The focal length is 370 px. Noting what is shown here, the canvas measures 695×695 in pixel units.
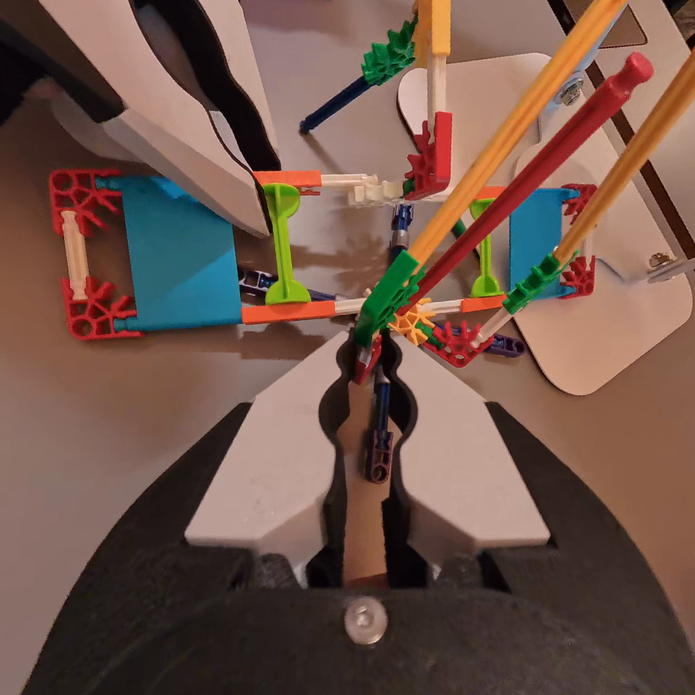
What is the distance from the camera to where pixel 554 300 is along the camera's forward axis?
220mm

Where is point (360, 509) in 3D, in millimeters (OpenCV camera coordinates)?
(7, 73, 160)

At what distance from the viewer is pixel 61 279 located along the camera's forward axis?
0.15 metres

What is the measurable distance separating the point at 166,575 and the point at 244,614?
0.056 ft

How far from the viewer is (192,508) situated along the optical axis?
68mm

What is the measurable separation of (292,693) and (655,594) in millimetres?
55

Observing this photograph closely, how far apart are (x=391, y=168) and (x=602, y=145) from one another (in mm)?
181

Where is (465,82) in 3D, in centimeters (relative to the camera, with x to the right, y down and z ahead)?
(7.9, -17.3, 24.7)

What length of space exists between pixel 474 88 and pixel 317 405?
0.850ft

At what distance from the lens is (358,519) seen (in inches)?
6.23

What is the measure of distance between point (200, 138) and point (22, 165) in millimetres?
92

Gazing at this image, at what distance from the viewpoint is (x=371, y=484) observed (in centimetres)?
16.4

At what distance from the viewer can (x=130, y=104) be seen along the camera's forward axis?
0.353 ft

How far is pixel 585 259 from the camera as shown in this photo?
21.3 centimetres

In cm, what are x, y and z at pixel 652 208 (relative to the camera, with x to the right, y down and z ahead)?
(24.0, -10.7, 27.8)

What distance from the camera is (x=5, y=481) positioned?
0.430ft

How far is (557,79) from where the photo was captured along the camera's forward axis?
87mm

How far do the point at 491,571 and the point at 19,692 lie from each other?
15.8 cm
